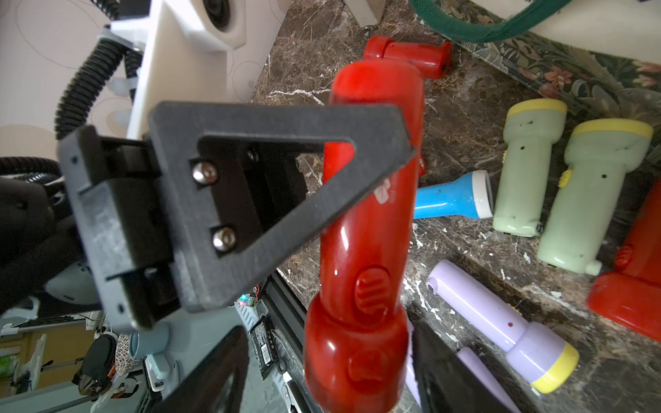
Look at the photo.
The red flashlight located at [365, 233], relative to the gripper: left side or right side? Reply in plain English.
Right, I think.

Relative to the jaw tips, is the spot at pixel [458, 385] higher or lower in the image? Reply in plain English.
The spot at pixel [458, 385] is lower in the image.

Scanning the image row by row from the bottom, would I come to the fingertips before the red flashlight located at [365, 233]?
Yes.

